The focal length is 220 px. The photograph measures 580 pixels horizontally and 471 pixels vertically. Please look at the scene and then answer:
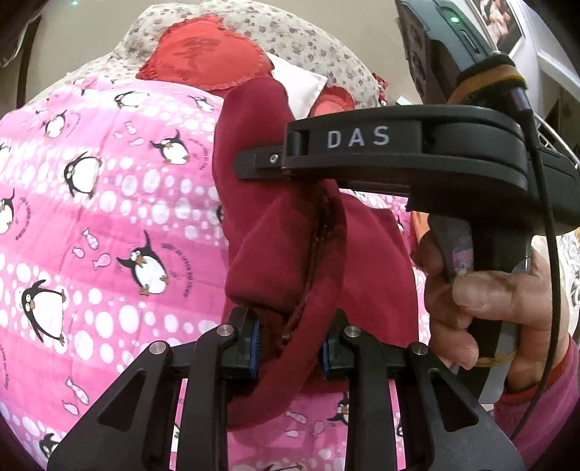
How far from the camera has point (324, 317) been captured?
0.268 feet

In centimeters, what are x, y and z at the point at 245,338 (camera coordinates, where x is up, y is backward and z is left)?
(-3.8, -7.7, 1.6)

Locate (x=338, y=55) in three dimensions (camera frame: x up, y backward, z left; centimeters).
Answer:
(75.7, -68.8, -21.3)

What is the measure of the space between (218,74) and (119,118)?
40.9 centimetres

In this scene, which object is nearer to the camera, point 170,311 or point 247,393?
point 247,393

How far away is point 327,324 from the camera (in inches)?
3.19

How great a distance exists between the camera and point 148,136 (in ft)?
0.706

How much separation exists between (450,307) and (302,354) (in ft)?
0.242

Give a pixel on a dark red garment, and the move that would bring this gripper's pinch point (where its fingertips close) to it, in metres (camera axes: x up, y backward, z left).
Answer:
(275, 238), offset (0.034, 0.032, 0.005)

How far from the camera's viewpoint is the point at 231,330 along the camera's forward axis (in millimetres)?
77

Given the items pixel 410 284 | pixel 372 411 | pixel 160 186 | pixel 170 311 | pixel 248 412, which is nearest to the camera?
pixel 372 411

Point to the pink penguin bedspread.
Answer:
(90, 217)

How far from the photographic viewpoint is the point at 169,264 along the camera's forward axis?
0.196 meters

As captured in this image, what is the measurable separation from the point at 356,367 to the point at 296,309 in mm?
37

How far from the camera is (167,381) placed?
5.6 centimetres

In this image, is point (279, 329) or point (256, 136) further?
point (256, 136)

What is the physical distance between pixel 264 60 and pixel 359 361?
28.73 inches

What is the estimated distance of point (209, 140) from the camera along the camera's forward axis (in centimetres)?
26.8

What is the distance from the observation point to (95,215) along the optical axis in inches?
6.54
